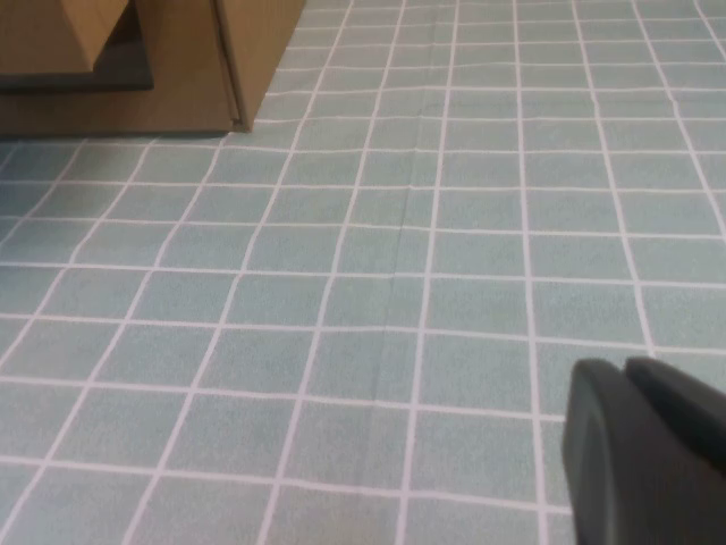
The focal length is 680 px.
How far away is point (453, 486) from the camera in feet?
0.84

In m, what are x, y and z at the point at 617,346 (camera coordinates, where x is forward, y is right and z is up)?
(0.300, 0.115, -0.029)

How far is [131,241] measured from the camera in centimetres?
39.0

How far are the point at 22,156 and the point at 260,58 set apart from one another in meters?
0.18

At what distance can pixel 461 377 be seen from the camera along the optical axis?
294 millimetres

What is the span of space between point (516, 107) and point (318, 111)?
138mm

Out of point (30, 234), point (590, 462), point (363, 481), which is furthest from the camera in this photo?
point (30, 234)

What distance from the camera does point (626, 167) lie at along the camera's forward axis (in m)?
0.40

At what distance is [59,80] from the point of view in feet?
1.51

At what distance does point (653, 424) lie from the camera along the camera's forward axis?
0.09 meters

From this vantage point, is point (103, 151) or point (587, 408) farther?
point (103, 151)

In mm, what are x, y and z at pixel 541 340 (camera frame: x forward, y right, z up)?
(307, 84, -27)

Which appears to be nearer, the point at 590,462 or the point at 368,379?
the point at 590,462

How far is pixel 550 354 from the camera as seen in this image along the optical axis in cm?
30.0

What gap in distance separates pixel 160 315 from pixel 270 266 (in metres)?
0.06

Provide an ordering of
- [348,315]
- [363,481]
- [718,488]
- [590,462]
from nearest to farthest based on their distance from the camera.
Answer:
[718,488] → [590,462] → [363,481] → [348,315]

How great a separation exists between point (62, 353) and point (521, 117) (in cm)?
31.6

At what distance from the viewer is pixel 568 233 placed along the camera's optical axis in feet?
1.19

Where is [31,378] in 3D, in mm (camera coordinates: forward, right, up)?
(315, -147, -45)

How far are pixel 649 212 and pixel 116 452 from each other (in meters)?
0.29

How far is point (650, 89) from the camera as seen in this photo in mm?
472

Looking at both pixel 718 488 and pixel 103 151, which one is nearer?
pixel 718 488
